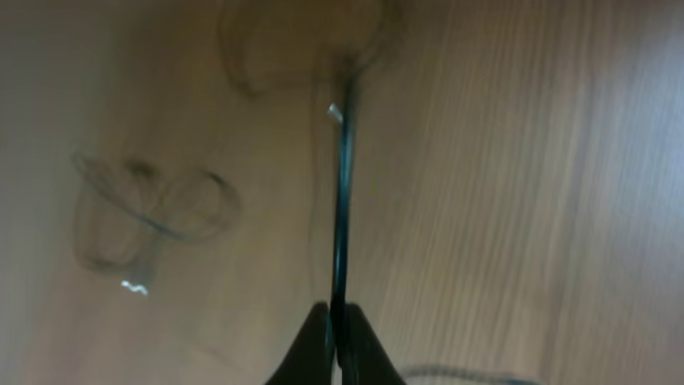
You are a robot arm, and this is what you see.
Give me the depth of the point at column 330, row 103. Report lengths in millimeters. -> 393
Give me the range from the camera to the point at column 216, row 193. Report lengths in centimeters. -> 42.5
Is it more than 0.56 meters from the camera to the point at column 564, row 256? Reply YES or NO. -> NO
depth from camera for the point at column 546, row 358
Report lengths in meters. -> 0.274
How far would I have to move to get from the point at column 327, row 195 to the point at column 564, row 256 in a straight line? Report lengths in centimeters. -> 22.2
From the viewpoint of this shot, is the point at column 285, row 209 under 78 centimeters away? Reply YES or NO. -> YES
